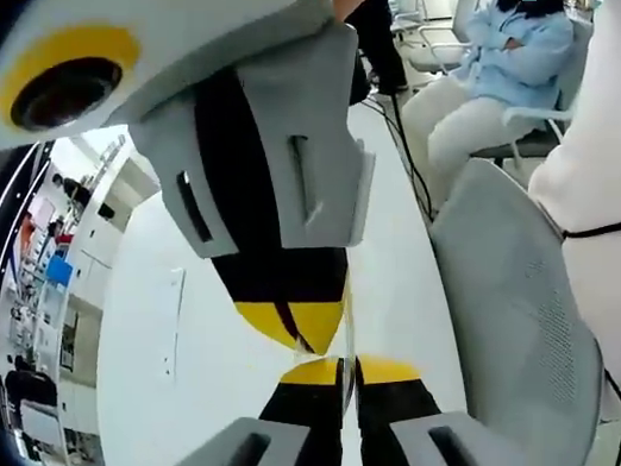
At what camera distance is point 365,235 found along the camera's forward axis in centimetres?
43.1

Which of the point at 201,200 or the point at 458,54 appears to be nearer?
the point at 201,200

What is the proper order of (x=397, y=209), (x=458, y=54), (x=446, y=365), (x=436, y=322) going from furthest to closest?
(x=458, y=54) > (x=397, y=209) > (x=436, y=322) > (x=446, y=365)

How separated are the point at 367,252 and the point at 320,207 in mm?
359

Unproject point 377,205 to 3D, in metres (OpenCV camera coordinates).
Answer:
(0.124, -0.052, 0.454)

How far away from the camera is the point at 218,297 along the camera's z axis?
1.650ft

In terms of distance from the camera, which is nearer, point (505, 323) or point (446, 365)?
point (505, 323)

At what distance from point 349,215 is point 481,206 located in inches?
11.14

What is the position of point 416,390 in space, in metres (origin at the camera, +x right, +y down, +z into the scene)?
(0.032, 0.050, 0.063)

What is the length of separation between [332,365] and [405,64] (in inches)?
98.63

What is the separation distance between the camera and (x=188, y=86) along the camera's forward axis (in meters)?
0.06

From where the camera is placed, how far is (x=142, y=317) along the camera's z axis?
59.5cm

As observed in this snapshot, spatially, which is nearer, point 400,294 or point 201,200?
point 201,200

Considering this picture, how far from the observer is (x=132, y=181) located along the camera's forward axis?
241.4 cm

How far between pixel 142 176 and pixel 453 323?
3.12 m

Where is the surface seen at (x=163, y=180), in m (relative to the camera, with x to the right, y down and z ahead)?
(-0.054, -0.019, 0.079)

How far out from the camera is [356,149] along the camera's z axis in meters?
0.06

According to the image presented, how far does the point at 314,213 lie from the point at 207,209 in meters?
0.04

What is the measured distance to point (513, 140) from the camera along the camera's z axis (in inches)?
24.49

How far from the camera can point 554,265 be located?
0.526 ft

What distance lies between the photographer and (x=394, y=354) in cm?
31.1

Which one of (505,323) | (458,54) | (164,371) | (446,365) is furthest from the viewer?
(458,54)

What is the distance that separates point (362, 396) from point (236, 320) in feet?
1.43
